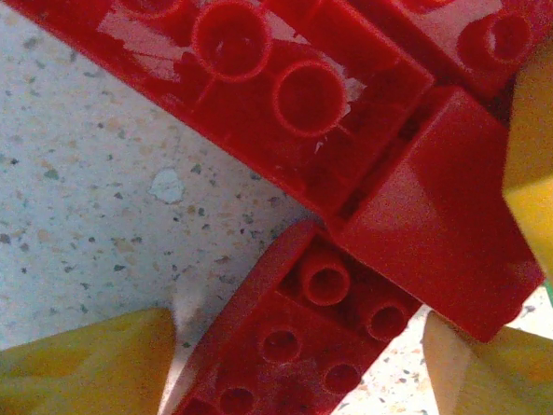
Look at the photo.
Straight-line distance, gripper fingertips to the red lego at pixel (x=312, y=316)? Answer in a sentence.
The distance separating the red lego at pixel (x=312, y=316) from the fingertips is 0.02m.
